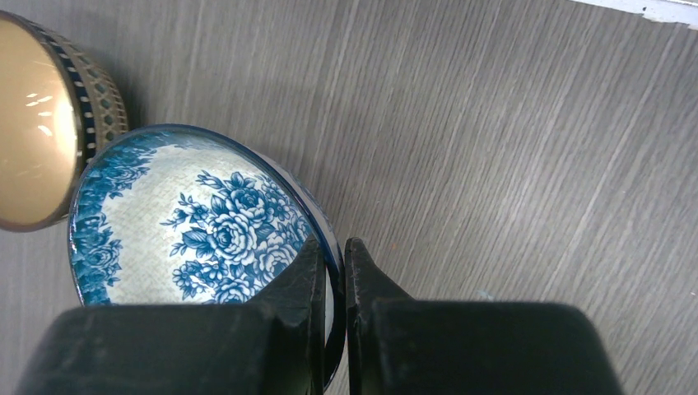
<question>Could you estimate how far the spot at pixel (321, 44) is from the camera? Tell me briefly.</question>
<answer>Close to 187 mm.</answer>
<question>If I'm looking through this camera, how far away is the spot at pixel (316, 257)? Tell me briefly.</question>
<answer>115 mm, roughly.</answer>
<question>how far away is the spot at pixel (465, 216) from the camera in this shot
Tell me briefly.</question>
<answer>Approximately 181 mm.</answer>
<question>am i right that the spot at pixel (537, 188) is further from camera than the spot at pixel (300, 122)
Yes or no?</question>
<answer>No</answer>
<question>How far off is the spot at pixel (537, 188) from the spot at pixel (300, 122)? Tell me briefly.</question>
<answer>About 126 mm, straight-line.</answer>
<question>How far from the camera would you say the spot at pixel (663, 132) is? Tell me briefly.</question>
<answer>Close to 152 mm.</answer>
